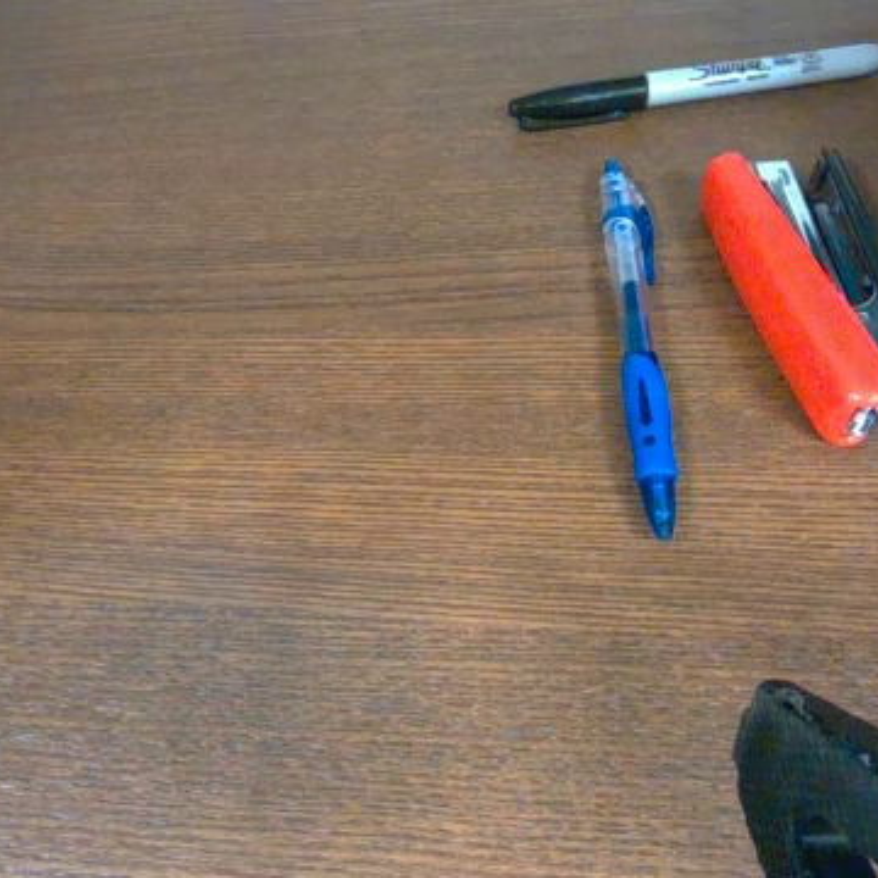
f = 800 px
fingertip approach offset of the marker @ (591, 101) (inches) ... 9.9
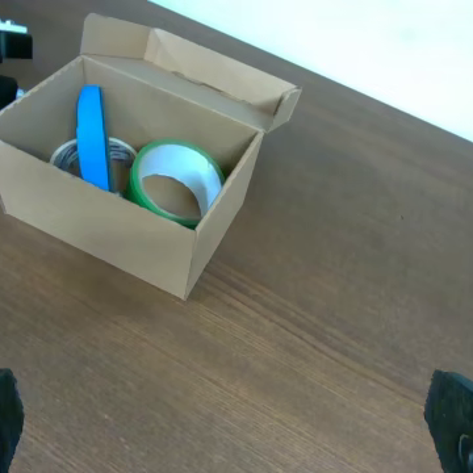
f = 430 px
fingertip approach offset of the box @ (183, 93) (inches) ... 13.8
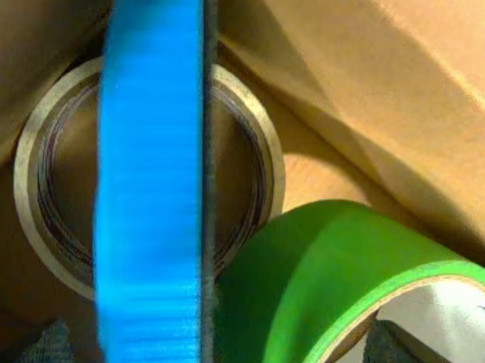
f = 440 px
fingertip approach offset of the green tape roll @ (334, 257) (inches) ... 1.3
